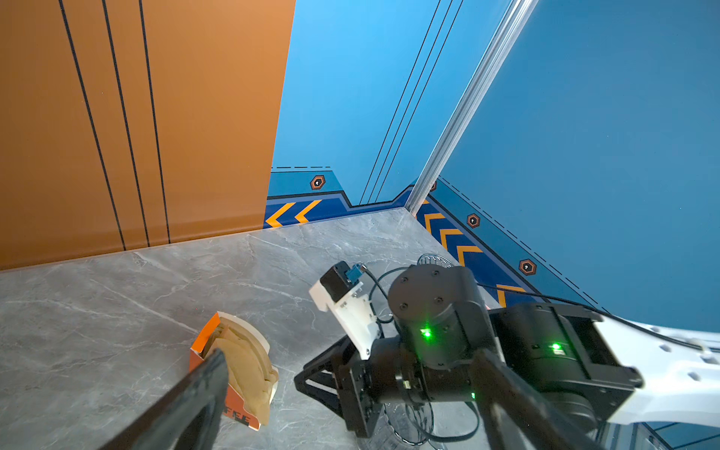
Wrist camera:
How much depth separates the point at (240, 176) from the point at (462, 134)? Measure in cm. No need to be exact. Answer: 29 centimetres
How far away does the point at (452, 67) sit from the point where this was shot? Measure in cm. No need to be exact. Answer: 69 centimetres
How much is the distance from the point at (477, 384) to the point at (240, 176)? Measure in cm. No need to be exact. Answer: 55 centimetres
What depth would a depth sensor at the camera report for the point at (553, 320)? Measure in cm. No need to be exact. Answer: 21 centimetres
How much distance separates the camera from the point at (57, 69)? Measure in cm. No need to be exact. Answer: 32 centimetres
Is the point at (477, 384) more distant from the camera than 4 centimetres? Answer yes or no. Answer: yes
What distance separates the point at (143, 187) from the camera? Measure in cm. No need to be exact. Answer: 45 centimetres
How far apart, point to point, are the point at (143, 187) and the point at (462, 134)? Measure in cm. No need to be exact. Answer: 87 centimetres
